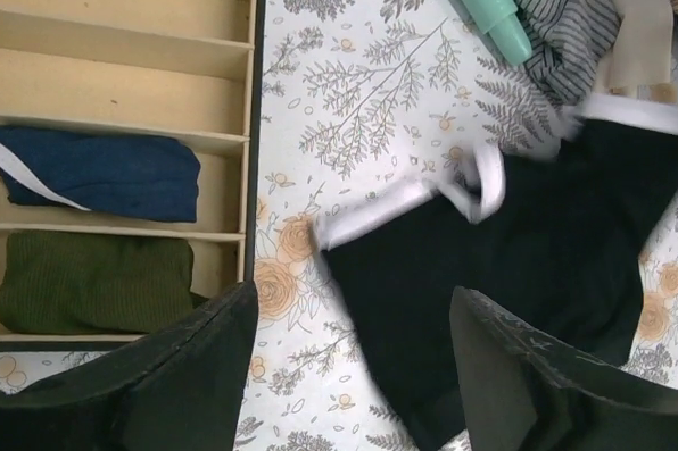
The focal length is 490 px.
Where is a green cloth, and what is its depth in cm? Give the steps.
Location: (91, 284)
Endpoints: (3, 281), (188, 287)
Size in pixels = √((188 − 3)² + (287 − 281)²) = 185 px
Actual size ≈ 9.0 cm
Depth = focal length × actual size ÷ size in pixels = 490 × 9.0 ÷ 185 = 23.8 cm
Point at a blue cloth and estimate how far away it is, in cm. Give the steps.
Location: (125, 176)
Endpoints: (89, 208), (94, 137)
Size in pixels = √((94 − 89)² + (208 − 137)²) = 71 px
Actual size ≈ 3.9 cm
Depth = focal length × actual size ÷ size in pixels = 490 × 3.9 ÷ 71 = 26.9 cm
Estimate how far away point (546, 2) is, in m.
0.378
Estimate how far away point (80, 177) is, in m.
0.255
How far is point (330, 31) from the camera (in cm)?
36.6
